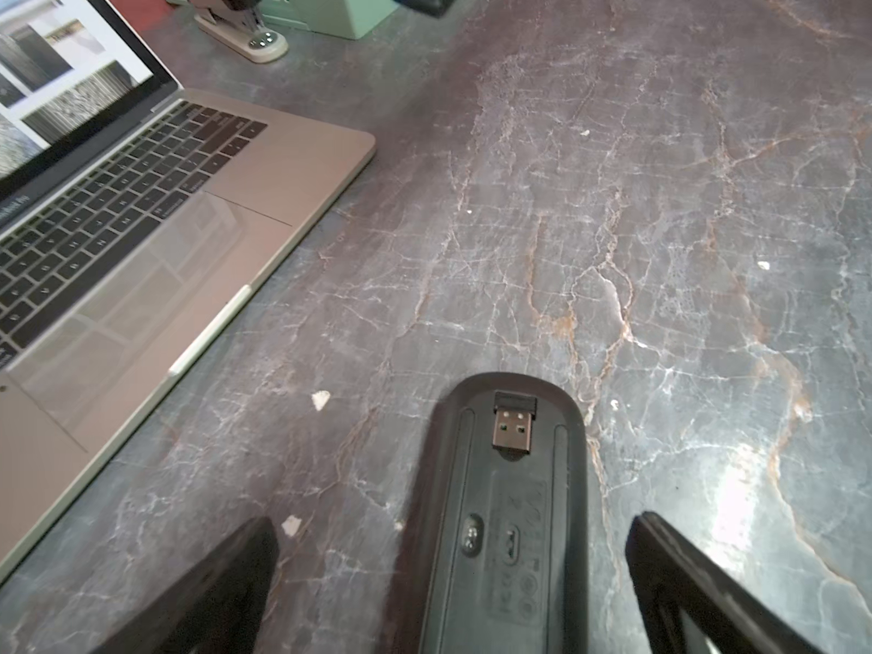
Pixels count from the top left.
I wonder which is closer to the gripper fingertips, the stapler near (249, 34) or the laptop near (102, 294). -> Should be the laptop.
Can you confirm the jaws are lined up with the wireless mouse receiver near (513, 423) to within 5 centimetres? Reply YES or NO. -> YES
Please report the distance between the fingertips and the black mouse near (504, 556). -> 2.5 centimetres from the fingertips.
how far forward must the claw go to be level with the wireless mouse receiver near (513, 423) -> Roughly 3.7 centimetres ahead of the tips.
